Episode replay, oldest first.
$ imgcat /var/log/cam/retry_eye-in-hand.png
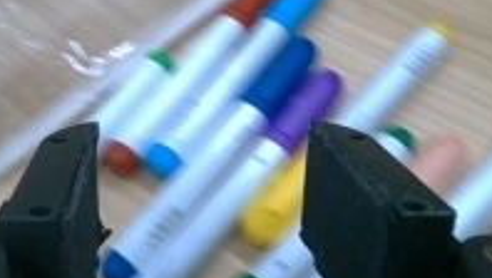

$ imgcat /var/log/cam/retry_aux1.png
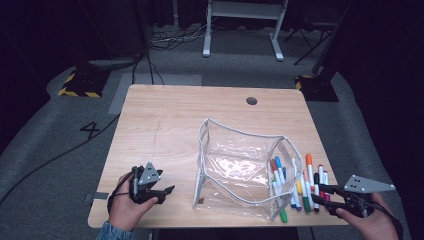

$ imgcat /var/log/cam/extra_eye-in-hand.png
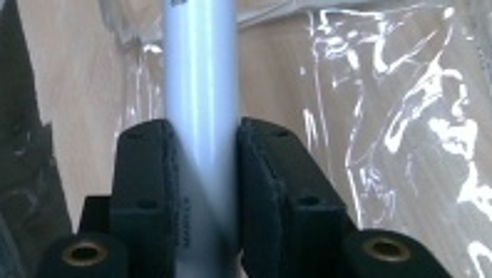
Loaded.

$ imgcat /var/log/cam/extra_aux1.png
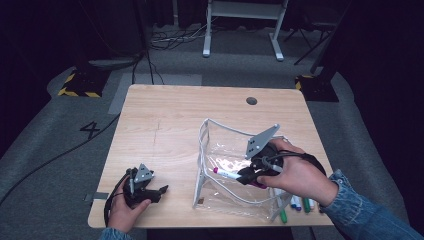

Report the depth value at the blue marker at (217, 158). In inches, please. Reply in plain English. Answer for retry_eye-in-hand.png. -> 8.4 inches.
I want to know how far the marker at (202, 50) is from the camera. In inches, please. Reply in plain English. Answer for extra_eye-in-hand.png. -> Roughly 4.7 inches.
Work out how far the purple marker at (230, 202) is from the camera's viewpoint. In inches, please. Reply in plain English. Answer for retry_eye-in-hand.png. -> Roughly 8.1 inches.
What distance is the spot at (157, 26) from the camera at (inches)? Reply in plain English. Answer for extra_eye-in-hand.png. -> The camera is 12.1 inches from the spot at (157, 26).
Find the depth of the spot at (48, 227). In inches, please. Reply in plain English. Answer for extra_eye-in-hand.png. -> The spot at (48, 227) sits about 13.1 inches away.
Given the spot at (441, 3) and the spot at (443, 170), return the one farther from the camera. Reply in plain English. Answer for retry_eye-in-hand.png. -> Probably the spot at (441, 3).
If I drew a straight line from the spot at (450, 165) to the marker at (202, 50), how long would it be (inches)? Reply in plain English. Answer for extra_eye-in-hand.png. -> I get 8.7 inches.
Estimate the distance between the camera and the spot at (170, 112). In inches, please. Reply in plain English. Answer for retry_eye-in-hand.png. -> The depth is 8.8 inches.
